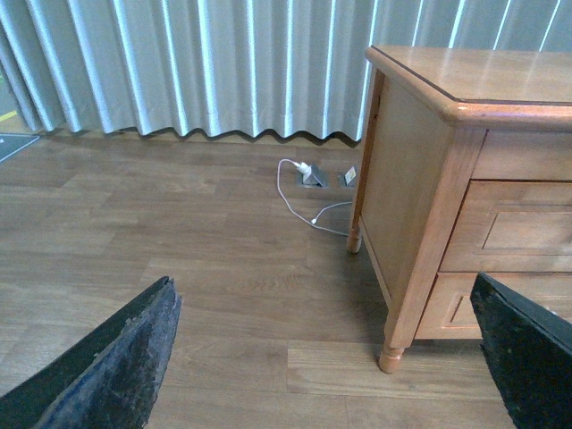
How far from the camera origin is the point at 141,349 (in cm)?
8.1

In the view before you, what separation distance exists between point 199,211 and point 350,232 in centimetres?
48.5

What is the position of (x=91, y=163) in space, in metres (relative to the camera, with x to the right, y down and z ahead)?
(-0.764, -0.223, 1.395)

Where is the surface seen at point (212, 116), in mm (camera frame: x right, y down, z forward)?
(-315, -442, 1526)

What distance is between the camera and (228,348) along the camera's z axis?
71.7 cm

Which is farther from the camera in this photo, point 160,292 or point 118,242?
point 118,242

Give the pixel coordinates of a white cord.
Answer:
(290,208)

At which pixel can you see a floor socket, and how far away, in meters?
[313,176], 1.297 meters

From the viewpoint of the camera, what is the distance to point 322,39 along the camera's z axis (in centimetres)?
135.9

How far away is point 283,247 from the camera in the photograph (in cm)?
99.5

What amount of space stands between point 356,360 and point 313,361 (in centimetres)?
8.4

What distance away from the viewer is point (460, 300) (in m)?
0.54

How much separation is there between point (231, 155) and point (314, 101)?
16.58 inches

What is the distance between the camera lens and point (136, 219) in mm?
1083

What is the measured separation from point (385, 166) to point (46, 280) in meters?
0.83

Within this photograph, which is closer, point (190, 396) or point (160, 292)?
point (160, 292)

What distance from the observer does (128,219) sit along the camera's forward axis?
3.548ft

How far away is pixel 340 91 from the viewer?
149.2cm

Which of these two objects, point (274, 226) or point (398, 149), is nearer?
point (398, 149)
